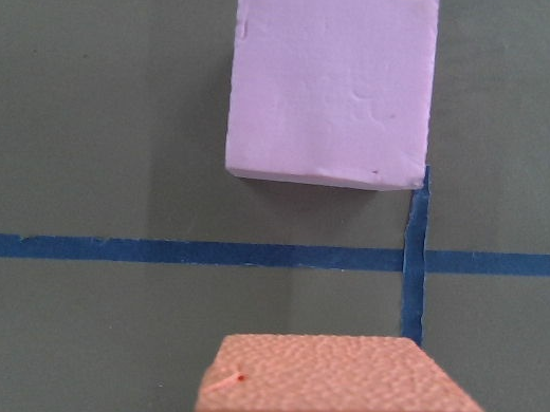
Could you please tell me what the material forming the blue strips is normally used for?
Marking or masking surfaces

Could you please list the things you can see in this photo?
A pinkish-purple block, blue tape and a textured orange object are visible on a grey surface.

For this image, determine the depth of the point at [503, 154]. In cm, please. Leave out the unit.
20.8

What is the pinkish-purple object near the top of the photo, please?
A block

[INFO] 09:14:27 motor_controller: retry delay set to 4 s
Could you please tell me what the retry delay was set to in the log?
4 s

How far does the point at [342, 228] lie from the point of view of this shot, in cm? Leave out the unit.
20.6

